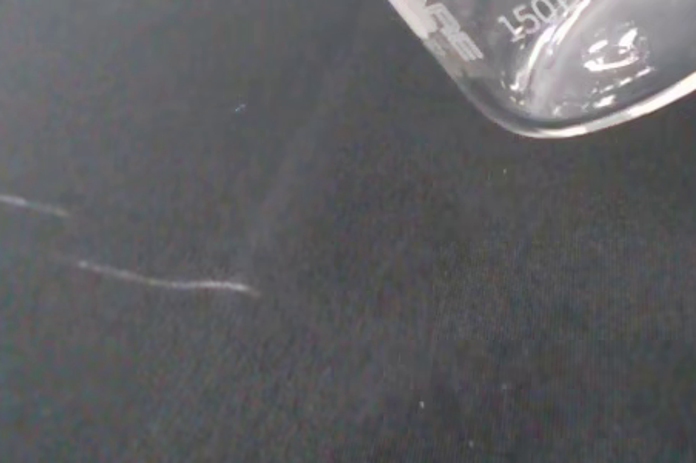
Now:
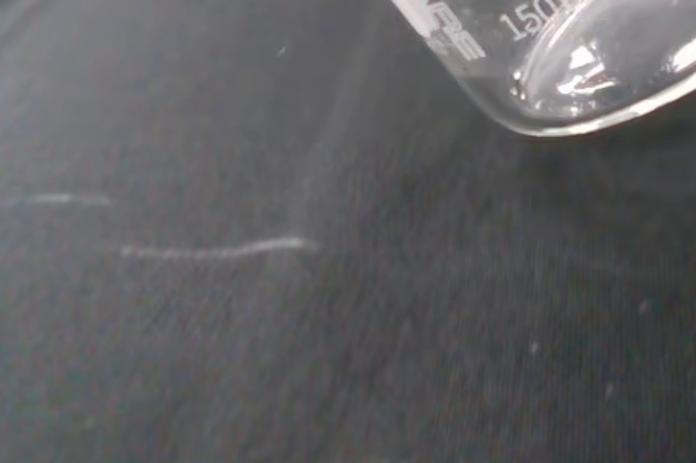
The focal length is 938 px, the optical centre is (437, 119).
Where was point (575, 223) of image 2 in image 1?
[473, 314]
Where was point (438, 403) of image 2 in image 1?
[349, 440]
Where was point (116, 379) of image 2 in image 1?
[68, 378]
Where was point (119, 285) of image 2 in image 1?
[73, 294]
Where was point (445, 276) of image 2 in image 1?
[366, 338]
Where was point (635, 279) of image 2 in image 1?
[512, 367]
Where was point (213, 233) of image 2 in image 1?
[165, 263]
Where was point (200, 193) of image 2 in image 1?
[155, 224]
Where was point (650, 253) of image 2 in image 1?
[526, 349]
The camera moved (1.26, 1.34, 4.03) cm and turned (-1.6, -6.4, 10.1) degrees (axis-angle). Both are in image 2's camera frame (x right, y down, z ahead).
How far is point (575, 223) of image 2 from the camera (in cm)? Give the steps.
In image 1: (473, 314)
Lens distortion: small
Without the rotation = (473, 314) rotated by (1.6, 6.4, -10.1) degrees = (610, 271)
Shift in y = 271 − 223 = 48 px
Pixels from centre = 271 − 119 = 152 px
Depth = (focal length × move down − pixels from centre × move ahead) ÷ shift = (938 × 1.34 − 152 × 4.03) ÷ 48 = (1256.92 − 612.56) ÷ 48 = 644.36 ÷ 48 = 13.4 cm
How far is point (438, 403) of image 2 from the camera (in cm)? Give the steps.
In image 1: (349, 440)
Lens distortion: small
Without the rotation = (349, 440) rotated by (1.6, 6.4, -10.1) degrees = (509, 412)
Shift in x = 509 − 438 = 71 px
Pixels from centre = 509 − 437 = 72 px
Depth = (focal length × move right − pixels from centre × move ahead) ÷ shift = (938 × 1.26 − 72 × 4.03) ÷ 71 = (1181.88 − 290.16) ÷ 71 = 891.72 ÷ 71 = 12.6 cm
